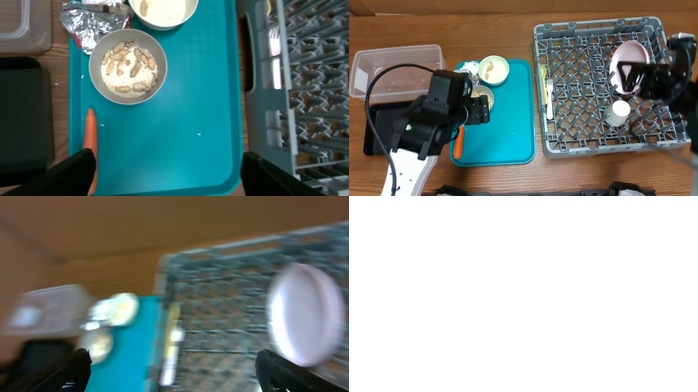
How far does the camera sit from the scrap-filled bowl located at <129, 66>? Reply in plain English. Answer: Relative to the camera, the scrap-filled bowl located at <129, 66> sits at a depth of 330 mm.
Camera distance of the black tray located at <11, 120>? Reply in plain English. Answer: Along the camera's viewing axis, the black tray located at <11, 120> is 308 mm out.
In this picture, the black tray located at <11, 120> is left of the gripper or right? Reply in plain English. Answer: In this image, the black tray located at <11, 120> sits on the gripper's left.
Tell me which way, left or right, the TCP should go for the scrap-filled bowl located at <129, 66>. Reply in plain English. Answer: Aligning the TCP with the scrap-filled bowl located at <129, 66> requires a shift to the left.
